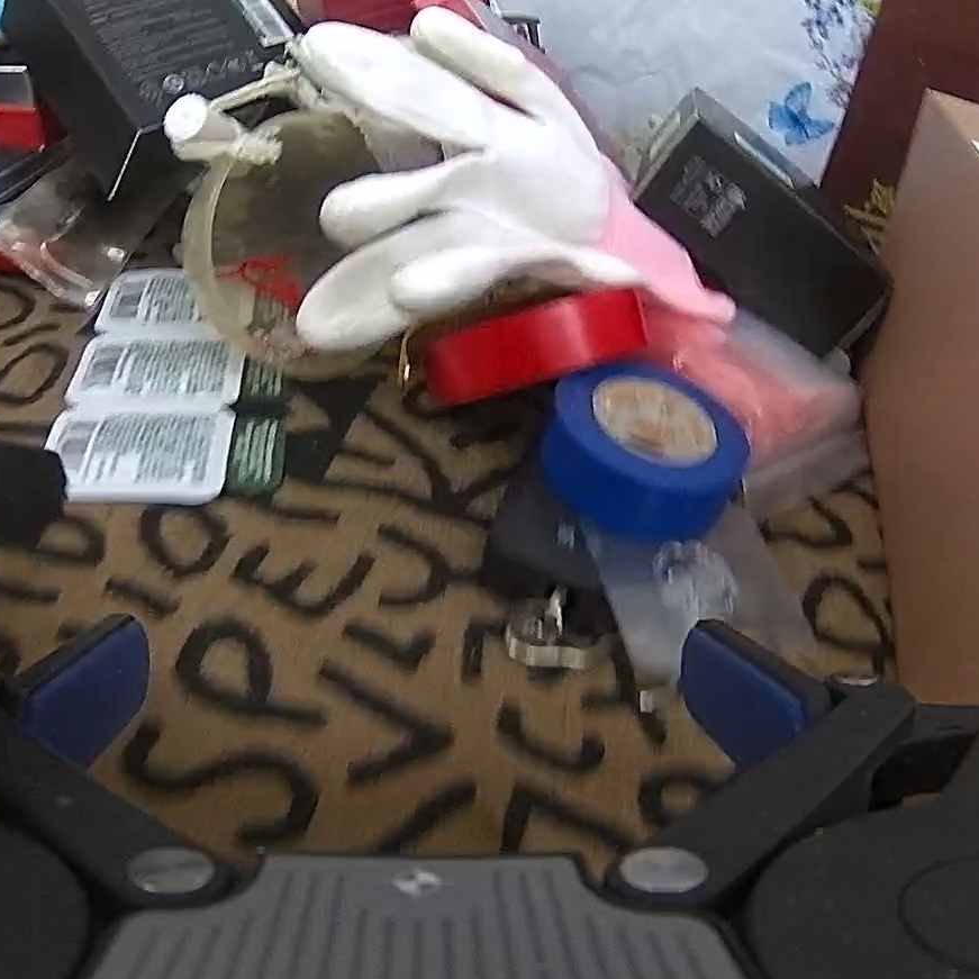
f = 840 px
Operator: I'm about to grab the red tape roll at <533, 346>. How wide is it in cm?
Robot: 2.1 centimeters
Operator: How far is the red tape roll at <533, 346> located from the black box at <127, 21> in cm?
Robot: 19.4 centimeters
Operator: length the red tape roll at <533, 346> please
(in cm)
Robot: 6.8 centimeters
